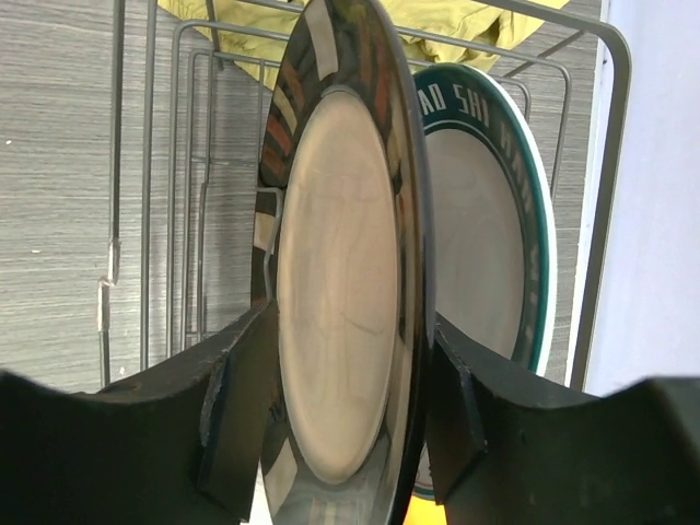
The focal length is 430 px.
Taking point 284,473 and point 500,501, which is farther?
point 284,473

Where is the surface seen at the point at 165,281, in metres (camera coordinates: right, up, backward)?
(-0.122, -0.013, -0.281)

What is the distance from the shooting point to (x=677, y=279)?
1.172 feet

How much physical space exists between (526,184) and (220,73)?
0.709 ft

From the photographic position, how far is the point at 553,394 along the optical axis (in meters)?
0.071

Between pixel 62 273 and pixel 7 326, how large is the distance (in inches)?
1.75

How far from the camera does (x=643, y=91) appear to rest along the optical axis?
14.90 inches

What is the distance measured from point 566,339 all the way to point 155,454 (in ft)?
1.334

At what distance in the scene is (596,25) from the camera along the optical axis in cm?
21.5

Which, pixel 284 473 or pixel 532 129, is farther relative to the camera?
pixel 532 129

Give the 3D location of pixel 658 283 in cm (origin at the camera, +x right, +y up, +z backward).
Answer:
(26.9, -1.9, -37.2)

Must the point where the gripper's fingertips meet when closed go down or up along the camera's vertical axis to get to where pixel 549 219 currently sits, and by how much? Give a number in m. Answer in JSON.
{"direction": "up", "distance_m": 0.031}

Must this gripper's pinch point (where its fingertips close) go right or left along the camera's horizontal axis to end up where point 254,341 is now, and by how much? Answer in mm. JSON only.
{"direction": "left", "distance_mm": 22}

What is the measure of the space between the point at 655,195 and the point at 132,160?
41.7 cm

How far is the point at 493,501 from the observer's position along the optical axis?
6.6cm

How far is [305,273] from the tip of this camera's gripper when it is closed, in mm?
65

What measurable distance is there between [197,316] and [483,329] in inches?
7.94

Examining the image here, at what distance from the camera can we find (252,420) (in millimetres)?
106

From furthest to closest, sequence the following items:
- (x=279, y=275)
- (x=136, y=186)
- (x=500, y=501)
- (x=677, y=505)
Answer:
(x=136, y=186) → (x=279, y=275) → (x=500, y=501) → (x=677, y=505)

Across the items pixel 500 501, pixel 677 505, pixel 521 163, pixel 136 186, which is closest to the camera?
pixel 677 505

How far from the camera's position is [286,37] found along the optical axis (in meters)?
0.242

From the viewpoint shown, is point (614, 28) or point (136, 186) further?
point (136, 186)

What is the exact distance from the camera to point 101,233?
10.43 inches

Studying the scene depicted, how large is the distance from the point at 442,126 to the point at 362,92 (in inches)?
3.04

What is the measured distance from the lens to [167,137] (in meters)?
0.268

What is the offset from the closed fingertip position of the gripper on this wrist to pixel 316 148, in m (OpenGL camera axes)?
(-0.013, 0.069, -0.042)

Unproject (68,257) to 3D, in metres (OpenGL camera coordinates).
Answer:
(-0.174, 0.003, -0.261)
